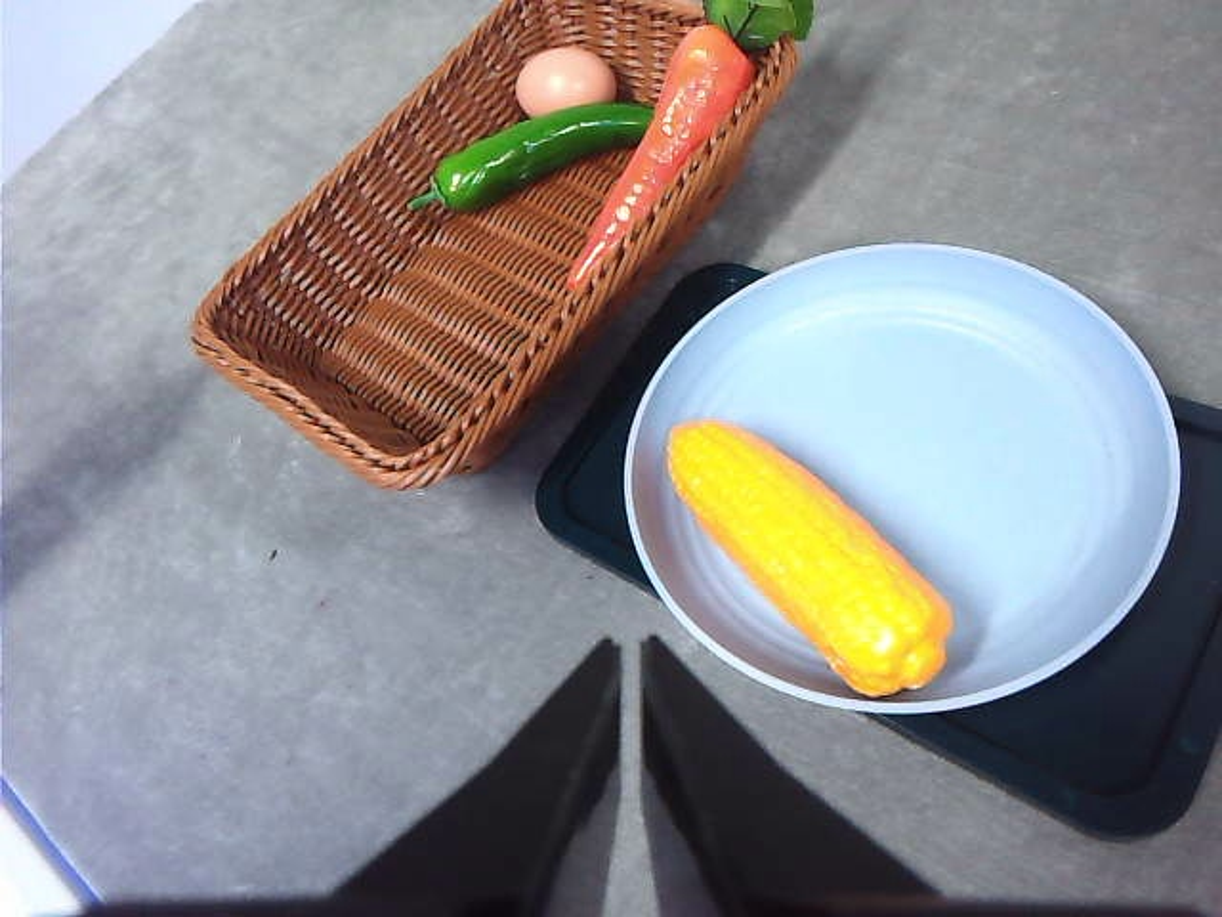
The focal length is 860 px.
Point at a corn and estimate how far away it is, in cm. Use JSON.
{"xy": [810, 554], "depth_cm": 29.6}
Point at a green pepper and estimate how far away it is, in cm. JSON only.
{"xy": [533, 153], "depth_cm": 47.2}
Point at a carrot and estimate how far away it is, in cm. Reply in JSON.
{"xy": [661, 153], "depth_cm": 40.8}
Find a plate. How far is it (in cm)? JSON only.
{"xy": [1070, 363], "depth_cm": 33.6}
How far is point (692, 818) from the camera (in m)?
0.076
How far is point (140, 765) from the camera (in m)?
0.381
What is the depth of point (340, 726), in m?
0.363
